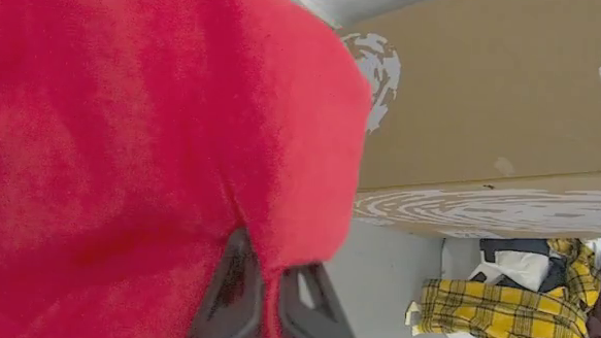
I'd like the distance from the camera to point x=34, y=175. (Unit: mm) 125
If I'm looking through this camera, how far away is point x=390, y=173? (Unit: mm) 626
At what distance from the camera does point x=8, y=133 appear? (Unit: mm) 125
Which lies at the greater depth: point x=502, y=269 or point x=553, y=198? point x=502, y=269
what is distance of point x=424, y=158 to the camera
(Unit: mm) 602
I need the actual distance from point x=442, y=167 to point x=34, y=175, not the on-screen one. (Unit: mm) 514
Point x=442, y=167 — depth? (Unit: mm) 586
